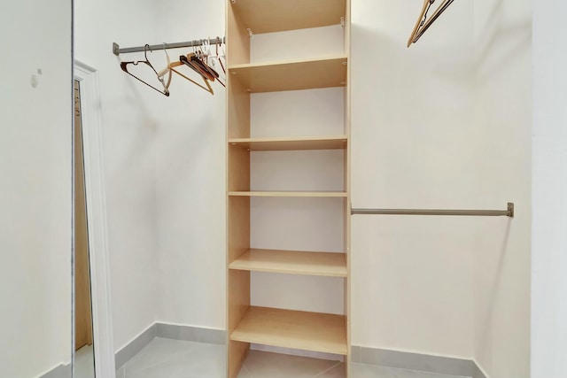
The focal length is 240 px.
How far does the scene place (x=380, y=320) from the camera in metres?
1.49

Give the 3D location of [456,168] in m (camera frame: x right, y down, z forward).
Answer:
(1.00, -0.12, 1.39)

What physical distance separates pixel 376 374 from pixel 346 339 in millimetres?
424

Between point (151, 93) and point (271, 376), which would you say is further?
point (151, 93)

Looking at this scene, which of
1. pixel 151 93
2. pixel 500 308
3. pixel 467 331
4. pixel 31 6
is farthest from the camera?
pixel 151 93

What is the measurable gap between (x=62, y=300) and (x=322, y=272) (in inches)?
42.1

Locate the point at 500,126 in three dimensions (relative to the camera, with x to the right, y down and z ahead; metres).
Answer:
(1.05, -0.30, 1.16)

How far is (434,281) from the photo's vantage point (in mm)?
1423

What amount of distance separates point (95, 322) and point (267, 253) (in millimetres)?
973

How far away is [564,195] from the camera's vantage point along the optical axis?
466 mm

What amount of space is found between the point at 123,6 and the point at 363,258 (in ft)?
7.04

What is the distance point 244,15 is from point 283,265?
4.78ft

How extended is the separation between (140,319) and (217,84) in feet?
5.56

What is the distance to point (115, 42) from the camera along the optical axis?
1412mm

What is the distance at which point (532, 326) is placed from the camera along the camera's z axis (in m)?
0.52

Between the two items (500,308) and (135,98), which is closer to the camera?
(500,308)

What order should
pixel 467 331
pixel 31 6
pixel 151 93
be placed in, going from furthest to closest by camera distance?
pixel 151 93 → pixel 467 331 → pixel 31 6

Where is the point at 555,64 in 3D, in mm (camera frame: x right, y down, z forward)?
(543, -249, 478)

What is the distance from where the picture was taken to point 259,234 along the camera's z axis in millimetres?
1636

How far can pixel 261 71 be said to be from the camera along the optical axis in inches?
51.2

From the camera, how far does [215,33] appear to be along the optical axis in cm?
164

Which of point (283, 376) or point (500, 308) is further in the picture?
point (283, 376)

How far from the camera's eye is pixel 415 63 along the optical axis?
1420mm
